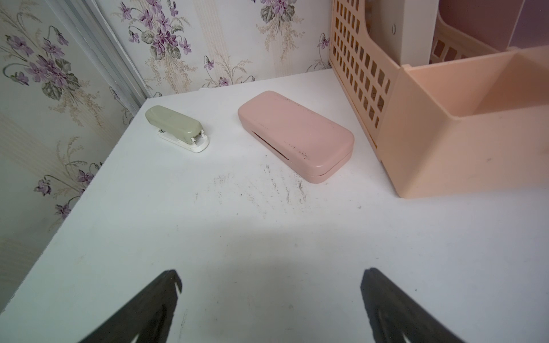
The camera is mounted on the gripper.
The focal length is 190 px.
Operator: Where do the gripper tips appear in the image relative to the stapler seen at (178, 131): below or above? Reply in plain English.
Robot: In the image, the gripper tips are below the stapler seen at (178, 131).
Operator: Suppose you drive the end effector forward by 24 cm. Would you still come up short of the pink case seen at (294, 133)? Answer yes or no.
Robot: No.
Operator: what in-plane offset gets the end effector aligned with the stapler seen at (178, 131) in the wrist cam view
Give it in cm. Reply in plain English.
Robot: You point straight at the stapler seen at (178, 131) after moving 12.6 cm left and 1.3 cm up.
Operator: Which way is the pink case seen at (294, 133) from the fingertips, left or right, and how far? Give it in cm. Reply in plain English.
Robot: The side offset from the fingertips to the pink case seen at (294, 133) works out to 2.7 cm right.
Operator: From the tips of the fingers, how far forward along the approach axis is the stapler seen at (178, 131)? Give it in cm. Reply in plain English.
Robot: Only counting the approach direction, the stapler seen at (178, 131) is forward of the fingertip plane by 19.2 cm.
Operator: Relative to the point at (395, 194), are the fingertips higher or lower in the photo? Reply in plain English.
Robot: The fingertips are lower in the photo.
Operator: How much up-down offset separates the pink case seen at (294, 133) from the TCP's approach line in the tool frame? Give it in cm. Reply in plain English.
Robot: The TCP, moving up or down in the tool frame to center on the pink case seen at (294, 133), needs to go 2.0 cm up.
